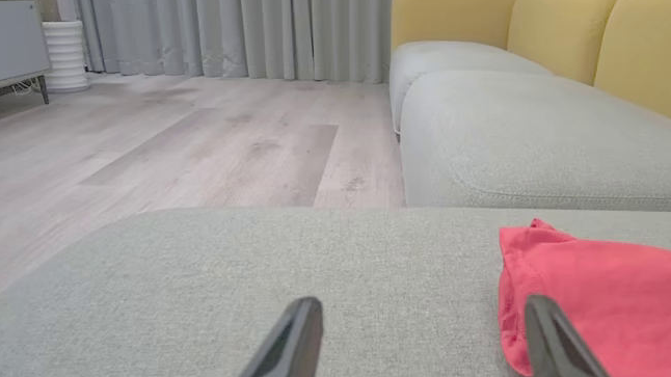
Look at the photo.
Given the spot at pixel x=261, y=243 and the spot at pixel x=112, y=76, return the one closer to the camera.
The spot at pixel x=261, y=243.

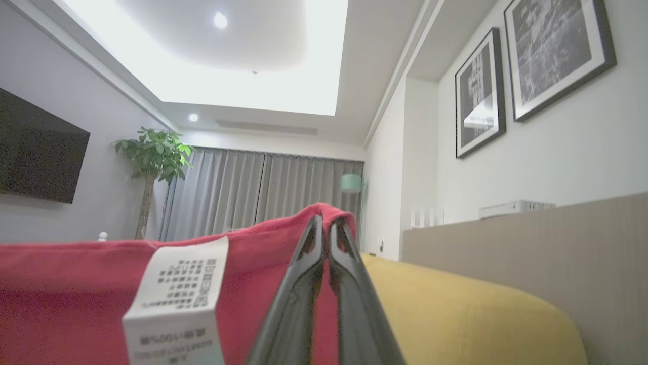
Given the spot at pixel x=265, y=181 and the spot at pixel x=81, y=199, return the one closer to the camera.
The spot at pixel x=81, y=199.

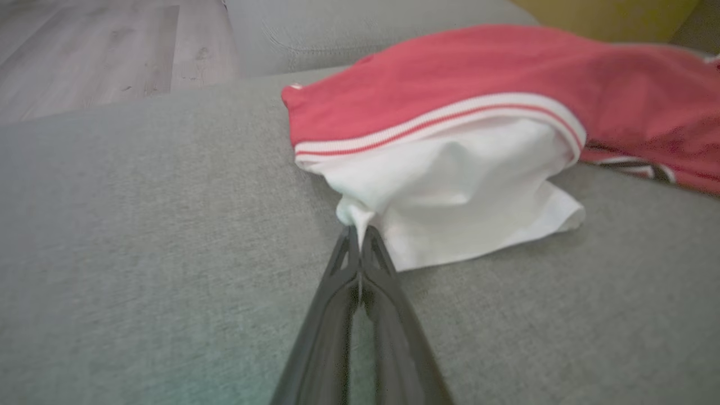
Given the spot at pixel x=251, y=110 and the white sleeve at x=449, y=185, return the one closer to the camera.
The white sleeve at x=449, y=185.

